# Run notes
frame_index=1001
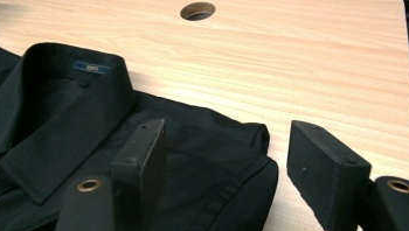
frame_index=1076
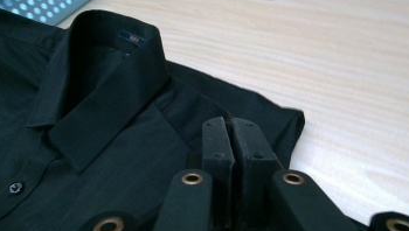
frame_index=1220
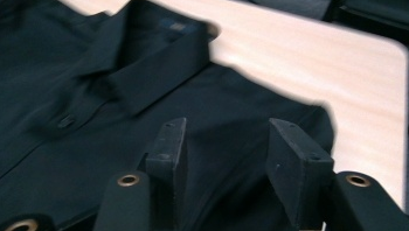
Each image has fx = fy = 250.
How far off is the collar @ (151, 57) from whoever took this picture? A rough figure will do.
0.25 m
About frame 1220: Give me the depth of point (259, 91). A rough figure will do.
0.27 m
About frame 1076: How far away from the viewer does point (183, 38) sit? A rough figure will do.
0.37 m
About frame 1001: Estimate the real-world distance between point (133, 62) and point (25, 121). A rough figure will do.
0.13 m
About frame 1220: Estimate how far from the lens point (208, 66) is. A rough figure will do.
0.29 m
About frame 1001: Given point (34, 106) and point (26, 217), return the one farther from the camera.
point (34, 106)
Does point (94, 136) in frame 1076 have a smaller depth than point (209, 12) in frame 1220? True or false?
true
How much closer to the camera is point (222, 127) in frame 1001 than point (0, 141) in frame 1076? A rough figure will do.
0.04 m
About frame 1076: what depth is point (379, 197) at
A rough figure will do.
0.20 m
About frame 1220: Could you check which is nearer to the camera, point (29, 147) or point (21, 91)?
point (29, 147)
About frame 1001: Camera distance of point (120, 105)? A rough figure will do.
0.23 m
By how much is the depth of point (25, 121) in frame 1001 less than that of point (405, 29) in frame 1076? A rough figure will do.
0.08 m
